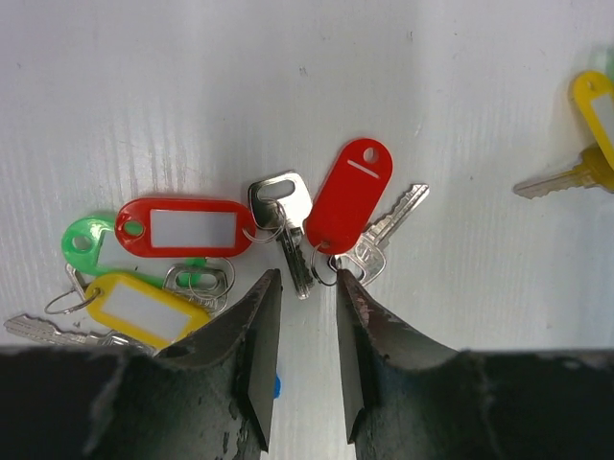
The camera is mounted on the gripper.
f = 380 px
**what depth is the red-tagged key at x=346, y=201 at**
14.8 centimetres

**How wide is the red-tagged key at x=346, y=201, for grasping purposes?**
2.2 centimetres

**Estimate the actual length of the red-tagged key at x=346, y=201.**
4.9 centimetres

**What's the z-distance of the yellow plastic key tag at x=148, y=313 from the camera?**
13.9 centimetres

